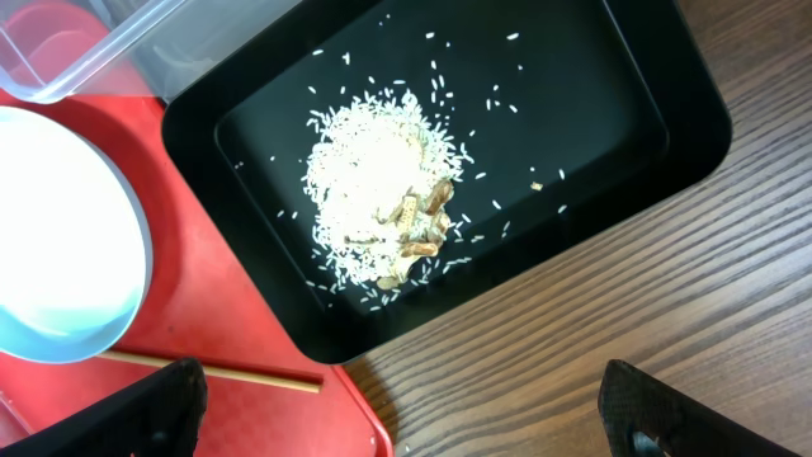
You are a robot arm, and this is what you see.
the black tray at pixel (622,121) left-right offset relative to the gripper ... right 130 millimetres
forward reach from the gripper tips to the black tray ... 177 millimetres
Image up/down needed from the gripper's centerline for the black tray ... up
